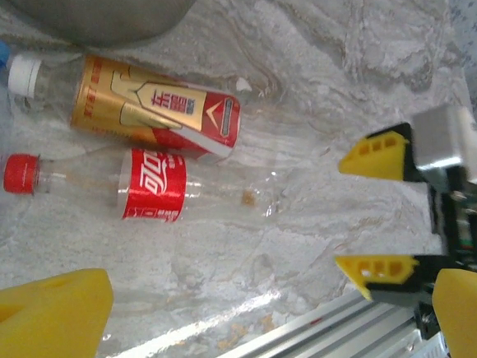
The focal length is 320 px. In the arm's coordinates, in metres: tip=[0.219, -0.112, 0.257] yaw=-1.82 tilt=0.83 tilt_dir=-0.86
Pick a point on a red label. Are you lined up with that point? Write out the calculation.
Red label: at (152, 185)
Spot straight below the gripper: (131, 249)
Offset right in the image ≈ 0.002 m
Offset up in the image ≈ 0.053 m
Image right, in the arm's axes = (cos(yaw), sin(yaw)) = (cos(-1.82), sin(-1.82)) = (-0.247, -0.969)
Image up, in the arm's axes = (-sin(yaw), cos(yaw)) = (0.969, -0.247)
Move = offset right × image right + offset up × image up = 0.002 × (-0.247, -0.969) + 0.053 × (0.969, -0.247) = (0.051, -0.015) m
Target = tip + move = (0.219, -0.112) + (0.051, -0.015) = (0.270, -0.127) m
Distance to move = √(0.051² + (-0.015)²) = 0.053 m
Lined up (within 0.02 m)? 0.053 ≥ 0.02, so no
